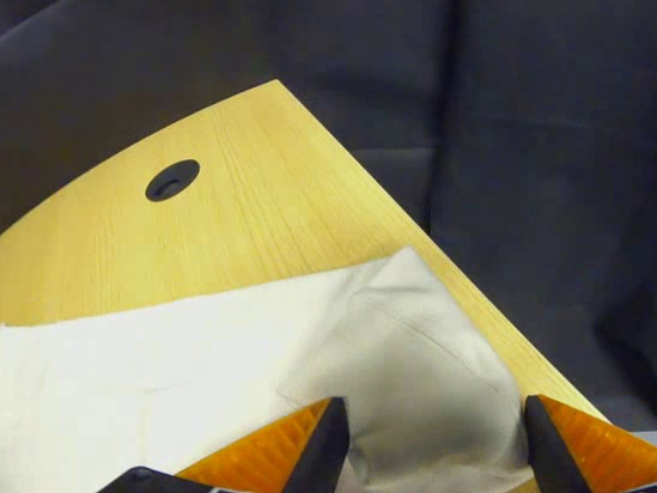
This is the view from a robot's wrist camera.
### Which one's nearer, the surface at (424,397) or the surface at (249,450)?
surface at (249,450)

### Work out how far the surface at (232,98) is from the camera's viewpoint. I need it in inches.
15.0

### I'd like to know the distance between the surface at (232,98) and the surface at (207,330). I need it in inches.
11.8

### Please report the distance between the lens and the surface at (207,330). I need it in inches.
7.5

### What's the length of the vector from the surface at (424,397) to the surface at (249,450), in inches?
2.7

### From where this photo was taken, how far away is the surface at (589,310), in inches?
20.7

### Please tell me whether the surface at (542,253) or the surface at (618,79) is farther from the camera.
surface at (542,253)

